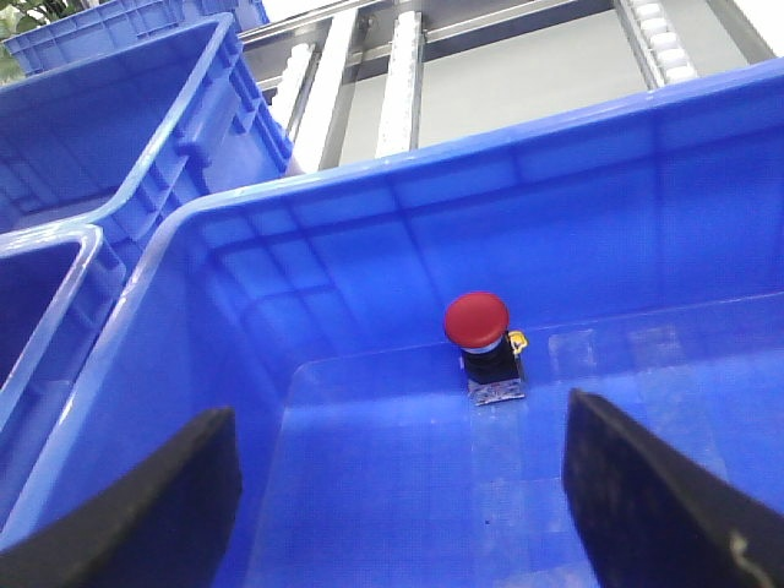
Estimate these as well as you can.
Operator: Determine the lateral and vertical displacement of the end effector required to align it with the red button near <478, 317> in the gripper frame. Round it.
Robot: 5 cm right and 7 cm down.
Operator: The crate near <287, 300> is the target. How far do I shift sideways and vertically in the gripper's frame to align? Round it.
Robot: 8 cm left and 9 cm down.
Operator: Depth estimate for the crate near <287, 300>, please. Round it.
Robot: 42 cm.
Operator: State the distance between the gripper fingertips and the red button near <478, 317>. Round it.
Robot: 24 cm.
